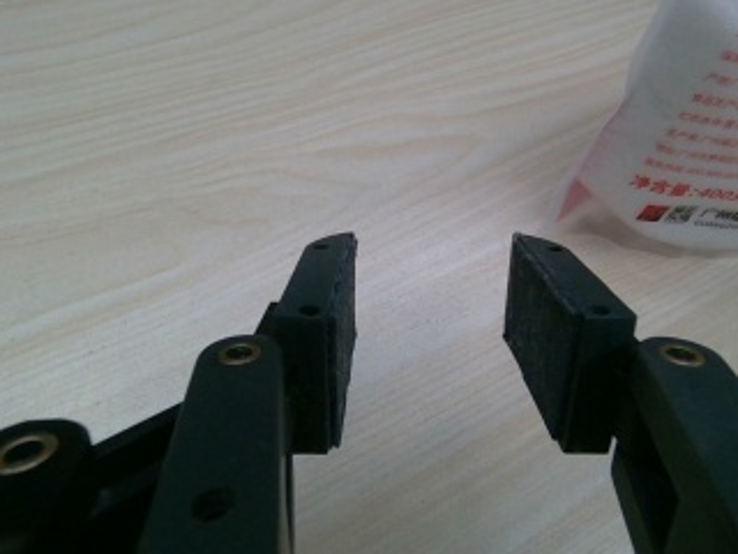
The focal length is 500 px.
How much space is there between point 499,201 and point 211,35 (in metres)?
0.157

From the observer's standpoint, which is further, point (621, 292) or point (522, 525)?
point (621, 292)

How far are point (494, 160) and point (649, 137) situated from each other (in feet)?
0.237

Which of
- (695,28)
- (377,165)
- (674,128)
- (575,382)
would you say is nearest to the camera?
(575,382)

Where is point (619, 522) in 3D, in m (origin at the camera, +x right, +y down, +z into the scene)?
(0.068, 0.066, 0.130)

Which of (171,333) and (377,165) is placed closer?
(171,333)

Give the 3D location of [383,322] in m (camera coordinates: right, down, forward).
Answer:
(0.005, 0.014, 0.162)

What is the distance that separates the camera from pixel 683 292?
0.565 ft

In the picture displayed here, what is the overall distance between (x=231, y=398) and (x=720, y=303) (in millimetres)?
177

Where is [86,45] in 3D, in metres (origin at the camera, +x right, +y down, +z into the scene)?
(-0.125, -0.103, 0.229)

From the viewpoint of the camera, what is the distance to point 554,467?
13.8cm

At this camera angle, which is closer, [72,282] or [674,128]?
[674,128]

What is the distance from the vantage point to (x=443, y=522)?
13.0 centimetres

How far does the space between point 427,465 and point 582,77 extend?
19.9 centimetres

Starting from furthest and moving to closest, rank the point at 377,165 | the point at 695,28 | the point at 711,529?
1. the point at 377,165
2. the point at 695,28
3. the point at 711,529

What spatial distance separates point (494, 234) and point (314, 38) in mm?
135

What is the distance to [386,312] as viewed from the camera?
163 millimetres

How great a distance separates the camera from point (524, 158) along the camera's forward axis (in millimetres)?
205

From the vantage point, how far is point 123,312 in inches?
6.29

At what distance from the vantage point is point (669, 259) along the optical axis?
18.0 centimetres

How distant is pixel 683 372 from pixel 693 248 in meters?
0.133

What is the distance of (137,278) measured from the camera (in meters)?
0.167

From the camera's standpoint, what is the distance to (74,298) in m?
0.162
